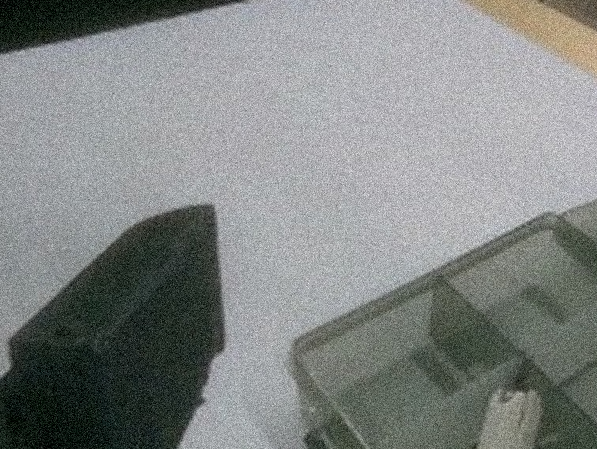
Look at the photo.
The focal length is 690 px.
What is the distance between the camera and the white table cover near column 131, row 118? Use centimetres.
41.8

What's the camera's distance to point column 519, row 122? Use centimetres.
40.6

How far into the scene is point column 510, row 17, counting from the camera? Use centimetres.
55.0

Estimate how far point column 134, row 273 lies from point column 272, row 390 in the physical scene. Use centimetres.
20.7

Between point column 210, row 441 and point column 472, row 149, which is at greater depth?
point column 472, row 149

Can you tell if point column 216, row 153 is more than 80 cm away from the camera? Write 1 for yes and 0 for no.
0

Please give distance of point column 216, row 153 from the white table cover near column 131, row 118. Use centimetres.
6.4

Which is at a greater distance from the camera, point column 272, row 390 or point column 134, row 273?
point column 272, row 390

